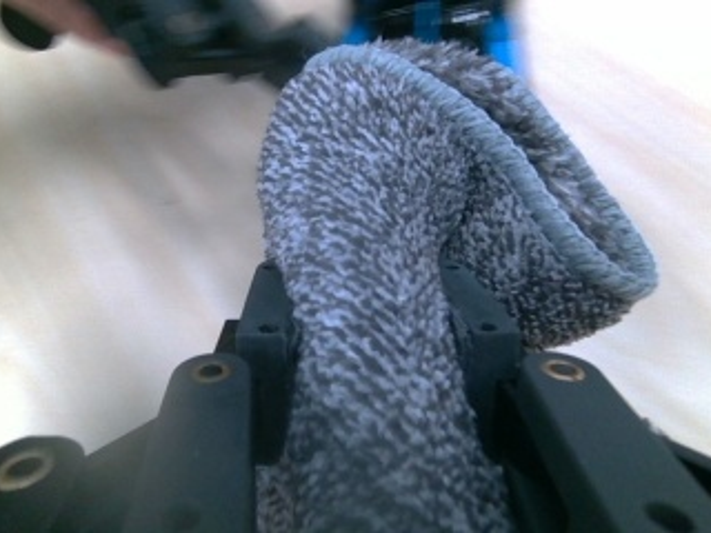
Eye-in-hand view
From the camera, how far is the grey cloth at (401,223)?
8.2 centimetres
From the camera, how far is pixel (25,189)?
19.3 centimetres
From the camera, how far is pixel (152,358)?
15.6 centimetres
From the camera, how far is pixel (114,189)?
18.8 centimetres
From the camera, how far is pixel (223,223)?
17.7 centimetres
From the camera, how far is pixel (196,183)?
18.6 centimetres
